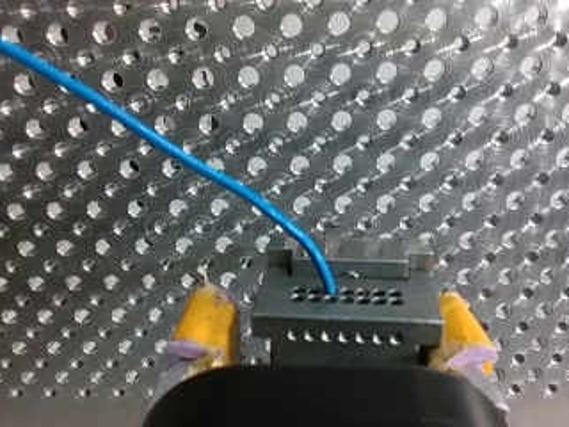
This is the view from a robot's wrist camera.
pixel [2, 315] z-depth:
290mm
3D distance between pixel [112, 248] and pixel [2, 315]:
76mm
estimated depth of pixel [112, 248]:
268mm
